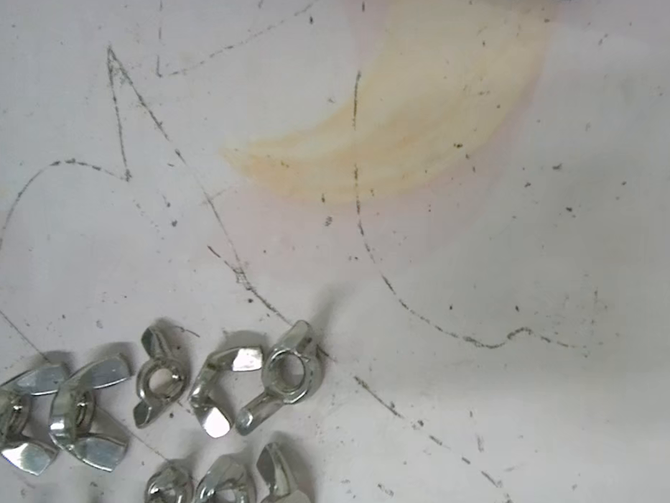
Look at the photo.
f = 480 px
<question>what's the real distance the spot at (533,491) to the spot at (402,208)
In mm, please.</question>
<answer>about 99 mm</answer>
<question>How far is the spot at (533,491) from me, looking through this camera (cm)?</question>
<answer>about 14.4 cm</answer>
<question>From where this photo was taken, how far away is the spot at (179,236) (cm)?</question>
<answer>about 20.3 cm</answer>
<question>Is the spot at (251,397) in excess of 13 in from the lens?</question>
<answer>no</answer>
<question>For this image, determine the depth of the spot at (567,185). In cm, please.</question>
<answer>about 14.9 cm</answer>
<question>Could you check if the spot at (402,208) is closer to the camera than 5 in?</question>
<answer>no</answer>
